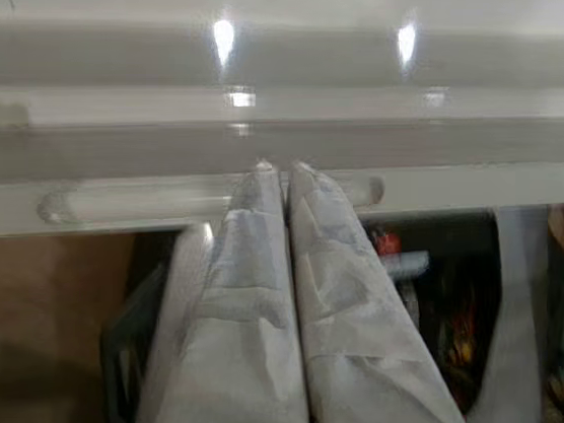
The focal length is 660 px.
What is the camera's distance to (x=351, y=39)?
0.410 metres

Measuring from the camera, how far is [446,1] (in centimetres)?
42.8

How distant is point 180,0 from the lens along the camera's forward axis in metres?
0.378

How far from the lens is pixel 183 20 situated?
0.380 m

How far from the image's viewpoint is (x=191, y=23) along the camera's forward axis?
38.1cm

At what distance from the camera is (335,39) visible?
1.337 feet

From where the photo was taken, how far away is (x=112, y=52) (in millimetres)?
364

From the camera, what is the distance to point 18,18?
35.3cm

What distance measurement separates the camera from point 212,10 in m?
0.385
